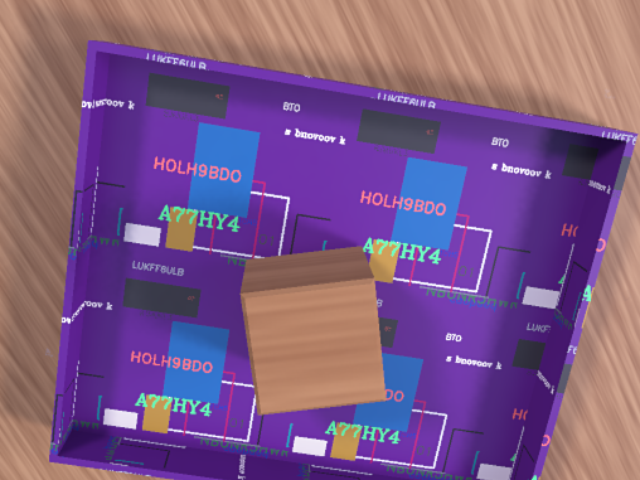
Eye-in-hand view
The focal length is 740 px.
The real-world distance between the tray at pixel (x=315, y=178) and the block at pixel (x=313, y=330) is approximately 6 cm.
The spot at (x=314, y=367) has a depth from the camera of 22 cm.
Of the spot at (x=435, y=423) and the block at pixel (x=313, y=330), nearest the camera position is the block at pixel (x=313, y=330).
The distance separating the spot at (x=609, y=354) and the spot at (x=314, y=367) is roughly 12 cm.
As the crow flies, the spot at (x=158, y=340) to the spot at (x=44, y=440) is 6 cm.
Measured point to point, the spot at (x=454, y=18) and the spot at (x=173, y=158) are 10 cm apart.
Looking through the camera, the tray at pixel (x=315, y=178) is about 25 cm away.
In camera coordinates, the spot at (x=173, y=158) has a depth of 24 cm.
